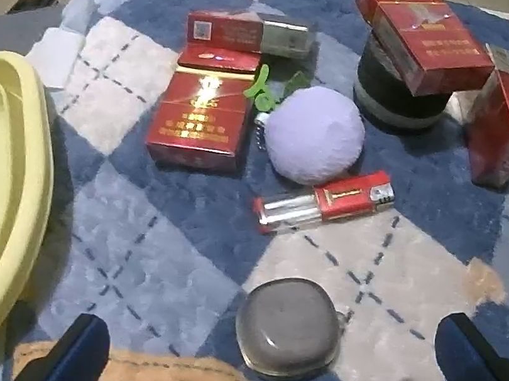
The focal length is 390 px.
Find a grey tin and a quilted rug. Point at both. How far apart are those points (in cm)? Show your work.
Grey tin: pixel (289, 338), depth ≈ 15.4 cm
Quilted rug: pixel (162, 246), depth ≈ 19.9 cm
Gap in the image plane ≈ 7.2 cm
Depth gap = 19.9 − 15.4 = 4.5 cm
Straight-line distance = √(gap in the image plane² + depth gap²) = √(7.2² + 4.5²) = 8.5 cm
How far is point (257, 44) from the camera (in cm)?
23.2
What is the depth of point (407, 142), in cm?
23.3
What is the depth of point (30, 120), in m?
0.20
